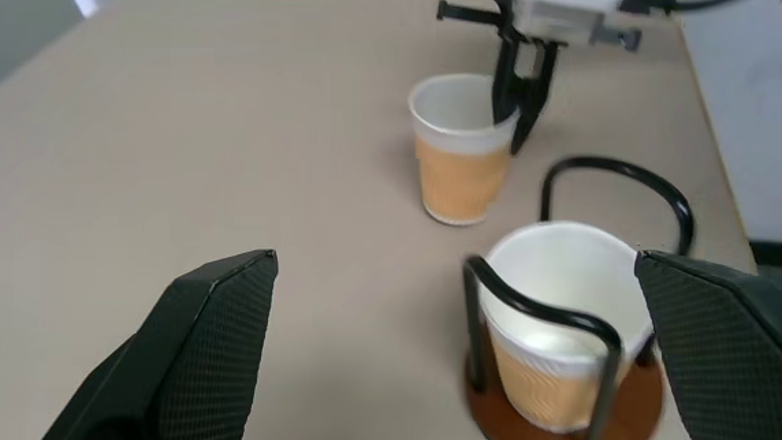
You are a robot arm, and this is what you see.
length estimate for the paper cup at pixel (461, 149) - 0.102 m.
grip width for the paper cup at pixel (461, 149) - 0.061 m.
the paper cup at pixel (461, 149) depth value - 0.333 m.
